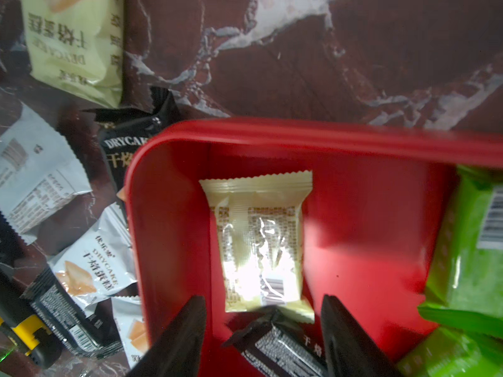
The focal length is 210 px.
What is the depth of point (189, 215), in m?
0.103
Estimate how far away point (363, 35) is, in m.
0.088
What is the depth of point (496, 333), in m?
0.096
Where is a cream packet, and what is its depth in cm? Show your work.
Location: (258, 241)
Edge pixels: (256, 176), (268, 304)
Size in the image = sqrt((268 - 256)^2 + (304 - 176)^2) = 129 px
Actual size: about 6.9 cm
Depth = focal length * actual size / size in the image = 210 * 6.9 / 129 = 11.2 cm
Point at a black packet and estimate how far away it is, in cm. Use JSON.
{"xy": [278, 346], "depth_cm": 12.8}
